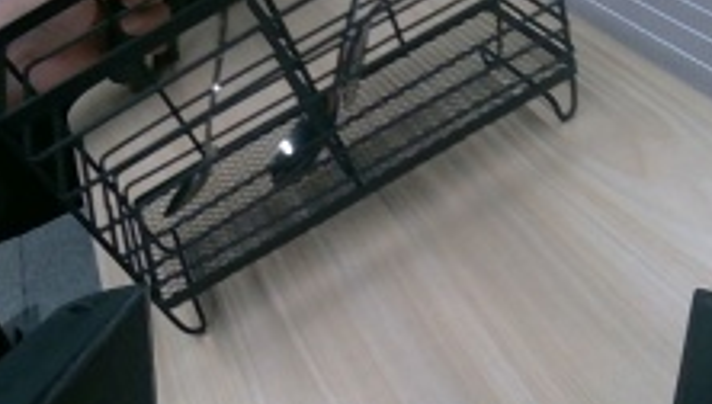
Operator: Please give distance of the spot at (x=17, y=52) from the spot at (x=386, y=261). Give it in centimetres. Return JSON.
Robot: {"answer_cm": 27.2}
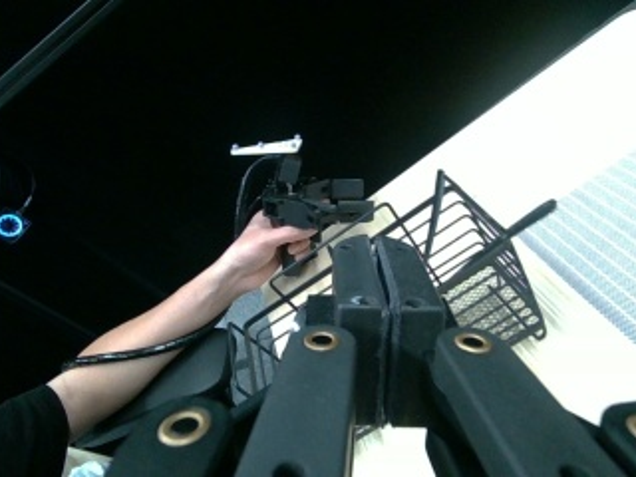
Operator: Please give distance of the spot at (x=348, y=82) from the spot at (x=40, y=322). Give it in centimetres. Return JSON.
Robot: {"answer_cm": 101.6}
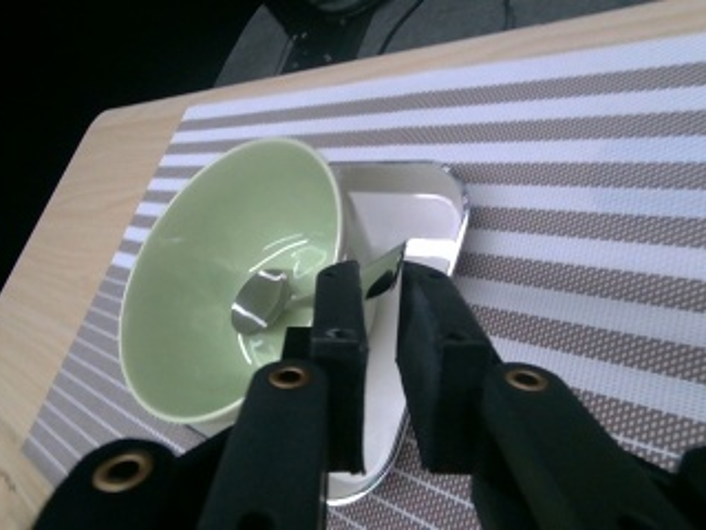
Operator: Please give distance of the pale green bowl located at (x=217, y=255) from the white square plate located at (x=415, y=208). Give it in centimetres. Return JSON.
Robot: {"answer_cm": 10.3}
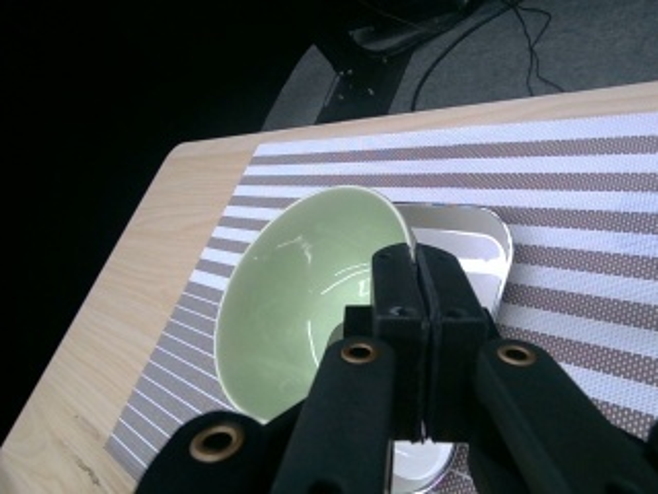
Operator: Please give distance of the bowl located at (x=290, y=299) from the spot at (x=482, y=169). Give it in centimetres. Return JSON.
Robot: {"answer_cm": 14.3}
